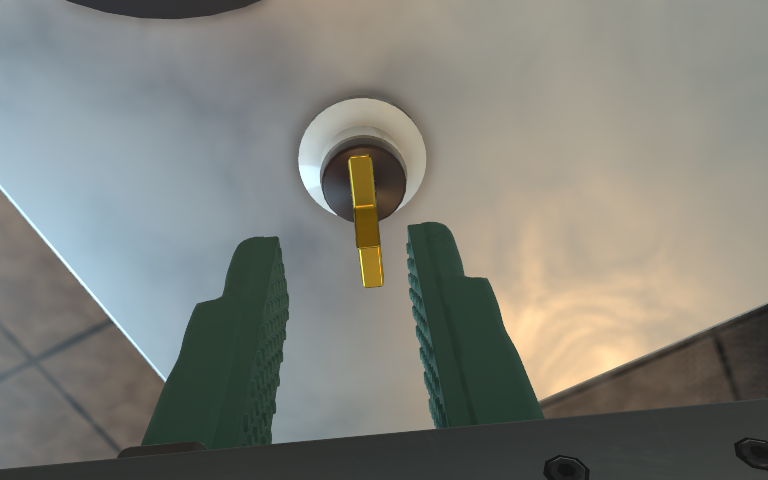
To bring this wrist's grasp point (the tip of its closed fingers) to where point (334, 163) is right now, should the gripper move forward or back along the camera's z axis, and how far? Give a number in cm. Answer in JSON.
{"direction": "forward", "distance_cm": 8.9}

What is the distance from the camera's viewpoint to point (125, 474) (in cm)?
7.3

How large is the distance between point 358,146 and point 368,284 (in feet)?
0.180

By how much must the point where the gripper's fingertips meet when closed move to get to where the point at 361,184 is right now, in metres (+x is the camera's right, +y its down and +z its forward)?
(0.002, -0.025, 0.054)

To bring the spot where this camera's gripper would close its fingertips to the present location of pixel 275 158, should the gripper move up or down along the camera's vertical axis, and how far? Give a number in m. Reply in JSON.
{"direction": "up", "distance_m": 0.042}

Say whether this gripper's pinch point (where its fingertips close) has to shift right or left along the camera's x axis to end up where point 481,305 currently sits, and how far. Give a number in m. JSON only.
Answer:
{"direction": "right", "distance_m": 0.028}

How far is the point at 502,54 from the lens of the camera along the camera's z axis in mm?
274

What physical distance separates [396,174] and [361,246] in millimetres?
56

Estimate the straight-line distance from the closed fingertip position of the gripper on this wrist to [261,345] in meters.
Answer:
0.045

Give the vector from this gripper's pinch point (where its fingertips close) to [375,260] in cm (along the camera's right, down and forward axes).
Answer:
(0.6, 0.1, 6.6)

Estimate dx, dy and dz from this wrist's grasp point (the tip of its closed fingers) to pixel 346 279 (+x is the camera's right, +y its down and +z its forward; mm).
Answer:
(-9, 13, 153)

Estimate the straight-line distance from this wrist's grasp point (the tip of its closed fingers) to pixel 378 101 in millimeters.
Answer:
128

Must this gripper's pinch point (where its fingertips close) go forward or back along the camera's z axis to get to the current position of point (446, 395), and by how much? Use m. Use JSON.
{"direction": "back", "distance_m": 0.062}

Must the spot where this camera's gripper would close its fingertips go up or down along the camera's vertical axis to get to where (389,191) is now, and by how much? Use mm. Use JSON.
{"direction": "up", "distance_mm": 25}

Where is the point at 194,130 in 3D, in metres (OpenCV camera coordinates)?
(-0.082, -0.047, 0.281)

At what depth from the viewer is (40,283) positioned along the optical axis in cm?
117.7

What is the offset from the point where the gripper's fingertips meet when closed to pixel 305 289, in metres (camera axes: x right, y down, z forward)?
(-0.029, 0.018, 0.155)

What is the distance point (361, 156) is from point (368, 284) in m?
0.048

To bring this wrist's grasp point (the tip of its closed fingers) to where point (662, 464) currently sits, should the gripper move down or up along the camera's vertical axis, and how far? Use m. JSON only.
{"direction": "down", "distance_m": 0.018}

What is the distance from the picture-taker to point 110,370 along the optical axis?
126.6cm
